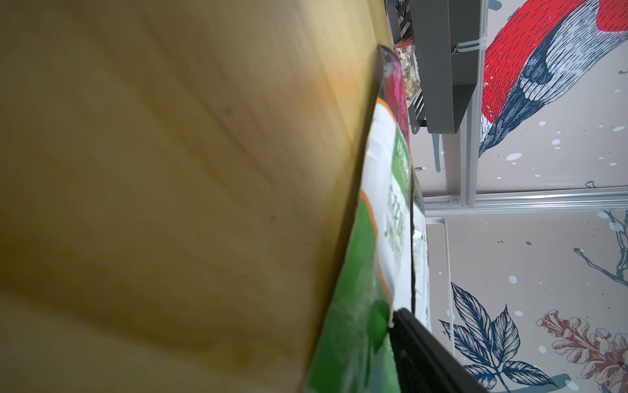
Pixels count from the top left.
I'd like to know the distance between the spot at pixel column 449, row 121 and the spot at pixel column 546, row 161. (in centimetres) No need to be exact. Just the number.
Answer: 41
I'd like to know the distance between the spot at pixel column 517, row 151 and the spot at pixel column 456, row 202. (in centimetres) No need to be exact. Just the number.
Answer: 19
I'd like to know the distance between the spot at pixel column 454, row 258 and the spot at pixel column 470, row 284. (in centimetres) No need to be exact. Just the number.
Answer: 7
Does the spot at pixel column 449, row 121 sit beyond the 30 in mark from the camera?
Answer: No
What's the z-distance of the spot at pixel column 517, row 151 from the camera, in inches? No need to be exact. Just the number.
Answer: 20
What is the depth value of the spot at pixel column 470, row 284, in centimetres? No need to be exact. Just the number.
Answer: 56
